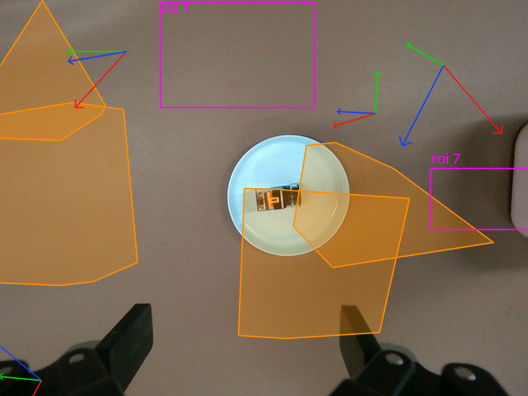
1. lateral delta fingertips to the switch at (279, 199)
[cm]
right 2.8
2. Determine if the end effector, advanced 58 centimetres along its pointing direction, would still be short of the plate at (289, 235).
No.
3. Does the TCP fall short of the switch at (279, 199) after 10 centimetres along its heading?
Yes.
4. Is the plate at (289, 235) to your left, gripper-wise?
No.
